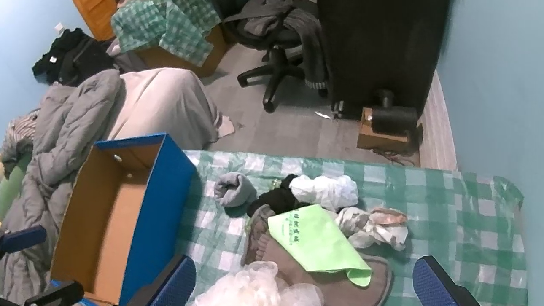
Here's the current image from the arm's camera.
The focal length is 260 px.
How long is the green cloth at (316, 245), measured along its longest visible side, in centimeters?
That's around 13.6 cm.

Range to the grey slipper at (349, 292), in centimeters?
30.2 cm from the camera.

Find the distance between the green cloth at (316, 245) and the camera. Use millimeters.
Maybe 309 mm.

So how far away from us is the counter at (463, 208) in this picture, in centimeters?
35.1 cm.

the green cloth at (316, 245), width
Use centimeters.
roughly 6.7 cm

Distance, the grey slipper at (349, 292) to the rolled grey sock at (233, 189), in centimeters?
My estimate is 22.4 cm.

